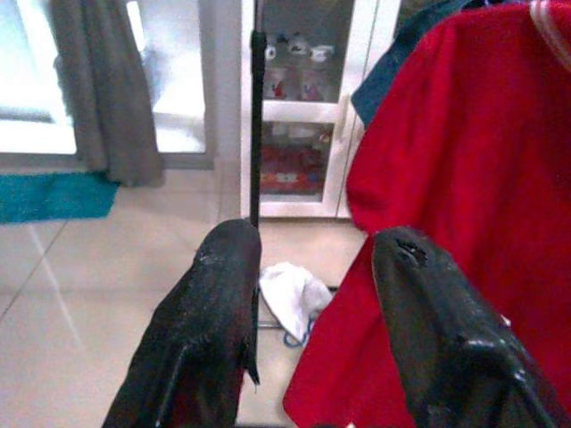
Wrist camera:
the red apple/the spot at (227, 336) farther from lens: no red apple in this image
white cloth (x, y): (291, 294)
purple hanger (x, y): not in this picture
